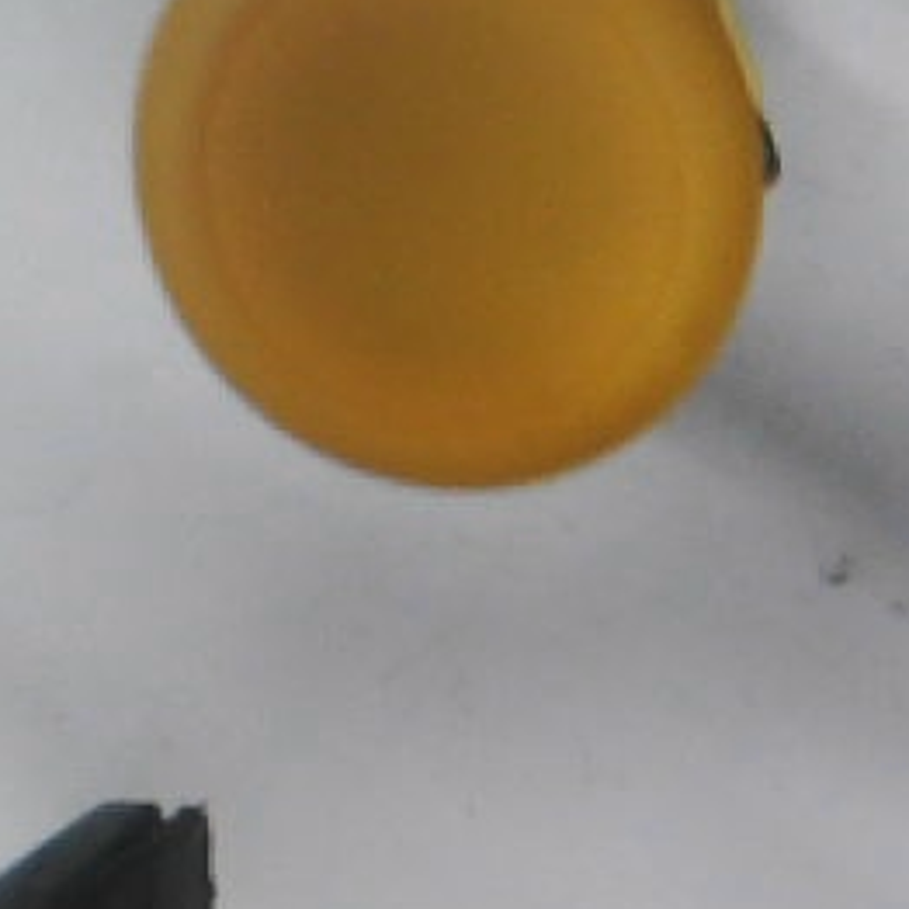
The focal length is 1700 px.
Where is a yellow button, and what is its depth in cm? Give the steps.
Pixel: (449, 119)
Opposite edges: (137, 163), (761, 163)
Size in pixels = 761 - 137 = 624 px
True size: about 3.8 cm
Depth = focal length * true size / size in pixels = 1700 * 3.8 / 624 = 10.4 cm
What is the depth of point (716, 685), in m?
0.196
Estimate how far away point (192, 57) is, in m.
0.102
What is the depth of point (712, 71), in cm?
10.3
